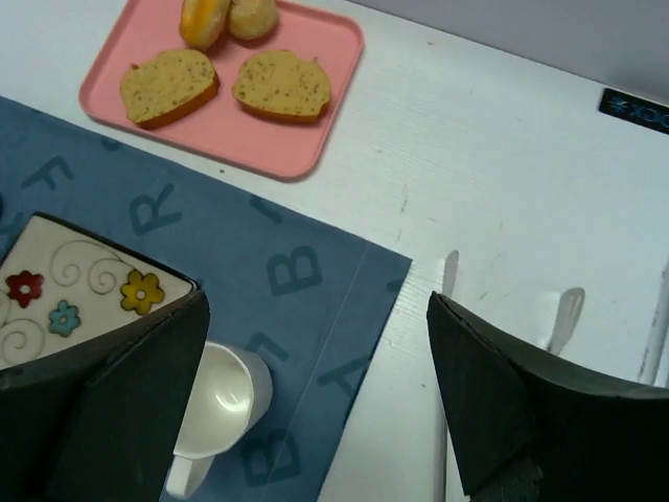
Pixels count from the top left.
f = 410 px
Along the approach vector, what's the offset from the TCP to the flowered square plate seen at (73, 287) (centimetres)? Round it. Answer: 16 centimetres
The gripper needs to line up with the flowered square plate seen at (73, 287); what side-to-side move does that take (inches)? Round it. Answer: 11 inches to the left
